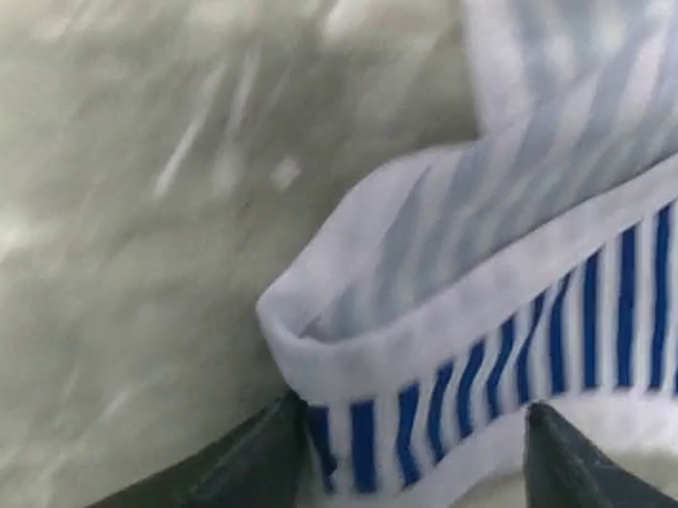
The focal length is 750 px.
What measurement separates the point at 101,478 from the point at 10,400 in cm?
2.2

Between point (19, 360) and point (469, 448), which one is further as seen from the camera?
point (469, 448)

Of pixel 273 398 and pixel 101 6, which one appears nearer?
pixel 101 6

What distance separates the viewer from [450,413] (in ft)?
0.53

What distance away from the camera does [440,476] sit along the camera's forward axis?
0.17 metres

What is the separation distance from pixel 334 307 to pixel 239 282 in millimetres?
19

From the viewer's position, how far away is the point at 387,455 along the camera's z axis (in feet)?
0.52

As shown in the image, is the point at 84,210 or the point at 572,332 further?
the point at 572,332

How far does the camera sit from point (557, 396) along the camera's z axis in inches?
6.57

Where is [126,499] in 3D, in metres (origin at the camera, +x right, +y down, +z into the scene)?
(-0.026, 0.030, 0.093)

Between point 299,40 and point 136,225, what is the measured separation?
0.04 metres

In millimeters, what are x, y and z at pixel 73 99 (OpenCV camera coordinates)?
(-42, -25, 130)

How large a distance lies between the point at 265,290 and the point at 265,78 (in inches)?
1.52

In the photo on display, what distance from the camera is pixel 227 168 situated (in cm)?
13.9

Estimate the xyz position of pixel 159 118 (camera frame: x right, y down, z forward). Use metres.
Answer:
(-0.030, -0.022, 0.134)

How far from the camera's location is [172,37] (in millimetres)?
132

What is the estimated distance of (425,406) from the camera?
0.16m

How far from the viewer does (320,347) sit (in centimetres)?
14.8

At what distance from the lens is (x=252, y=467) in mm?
109

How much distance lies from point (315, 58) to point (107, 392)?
72 mm

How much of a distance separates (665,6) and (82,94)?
0.12 metres
